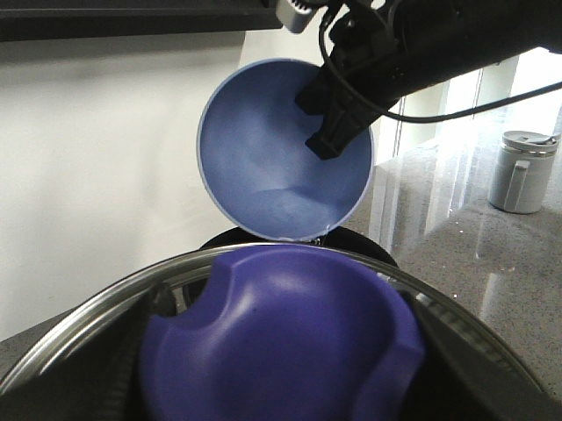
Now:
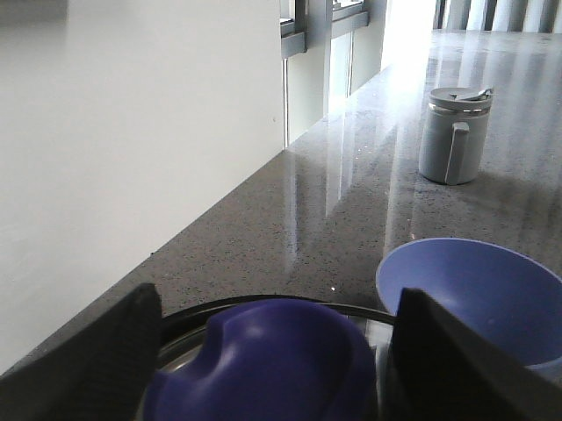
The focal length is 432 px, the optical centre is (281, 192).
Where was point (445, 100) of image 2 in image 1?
[515, 141]
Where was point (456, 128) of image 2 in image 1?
[516, 164]
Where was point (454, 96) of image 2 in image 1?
[525, 139]
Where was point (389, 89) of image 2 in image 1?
[493, 128]
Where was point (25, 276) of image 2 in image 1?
[191, 209]
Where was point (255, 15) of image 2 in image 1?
hidden
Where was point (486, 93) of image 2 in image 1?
[552, 139]
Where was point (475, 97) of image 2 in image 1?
[541, 142]
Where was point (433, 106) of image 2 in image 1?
[504, 145]
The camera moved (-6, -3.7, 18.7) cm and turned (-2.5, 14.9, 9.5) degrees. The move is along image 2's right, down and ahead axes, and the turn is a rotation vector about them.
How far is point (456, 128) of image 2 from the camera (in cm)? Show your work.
In image 1: (516, 164)
Lens distortion: small
With the camera's turn undone = (516, 164) rotated by (2.5, -14.9, -9.5) degrees = (379, 122)
Parallax in x = 379 - 456 = -77 px
Pixels from centre = 379 - 281 = 98 px
Depth = (focal length · move right - pixels from centre · move ahead) / parallax = (432 · (-6) - 98 · 18.7) / (-77) = (-2592 - 1832.6) / (-77) = -4424.6 / (-77) = 57.5 cm
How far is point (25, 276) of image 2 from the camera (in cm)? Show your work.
In image 1: (191, 209)
Lens distortion: small
With the camera's turn undone = (191, 209) rotated by (2.5, -14.9, -9.5) degrees = (68, 217)
Parallax in y = 217 - 276 = -59 px
Pixels from centre = 217 - 192 = 25 px
Depth = (focal length · move down - pixels from centre · move ahead) / parallax = (432 · (-3.7) - 25 · 18.7) / (-59) = (-1598.4 - 467.5) / (-59) = -2065.9 / (-59) = 35.0 cm
